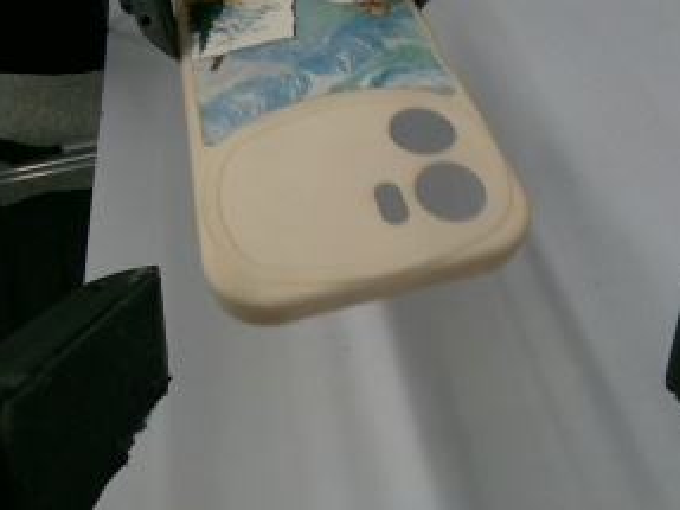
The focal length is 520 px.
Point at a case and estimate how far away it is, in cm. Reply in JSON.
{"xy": [358, 195], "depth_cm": 12.3}
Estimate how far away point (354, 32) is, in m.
0.157
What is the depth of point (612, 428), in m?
0.215
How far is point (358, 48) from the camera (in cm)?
15.2
